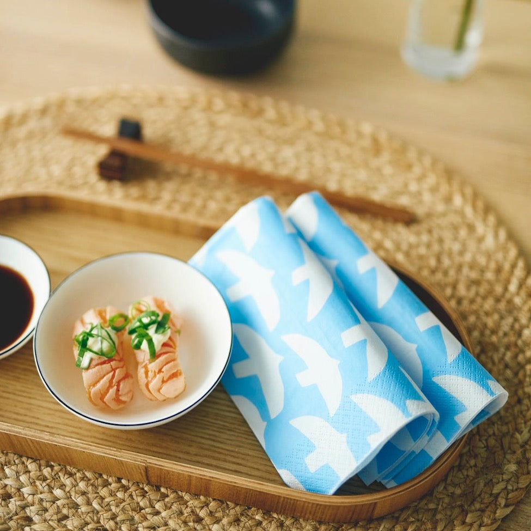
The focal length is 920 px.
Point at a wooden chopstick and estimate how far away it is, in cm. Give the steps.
Location: (245, 174)
Opposite edges: (62, 130), (414, 217)
Size in the image = √((414 - 62)² + (217 - 130)²) = 363 px
Real size ≈ 23.9 cm
Distance from the camera = focal length × real size / size in the image = 920 × 23.9 / 363 = 60.6 cm
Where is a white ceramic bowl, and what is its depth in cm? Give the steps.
Location: (120, 294)
Opposite edges: (33, 348), (229, 319)
Size in the image = √((229 - 33)² + (348 - 319)²) = 198 px
Real size ≈ 10.7 cm
Distance from the camera = focal length × real size / size in the image = 920 × 10.7 / 198 = 49.7 cm
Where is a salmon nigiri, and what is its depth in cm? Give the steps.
Location: (156, 348)
Opposite edges: (148, 297), (164, 399)
Size in the image = √((164 - 148)² + (399 - 297)²) = 103 px
Real size ≈ 5.2 cm
Distance from the camera = focal length × real size / size in the image = 920 × 5.2 / 103 = 46.4 cm
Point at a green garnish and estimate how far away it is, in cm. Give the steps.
Location: (147, 328)
Opposite edges: (147, 303), (150, 361)
Size in the image = √((150 - 147)² + (361 - 303)²) = 58 px
Real size ≈ 3.0 cm
Distance from the camera = focal length × real size / size in the image = 920 × 3.0 / 58 = 47.6 cm
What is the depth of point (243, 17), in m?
0.74
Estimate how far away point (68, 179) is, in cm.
60.9
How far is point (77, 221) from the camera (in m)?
0.56
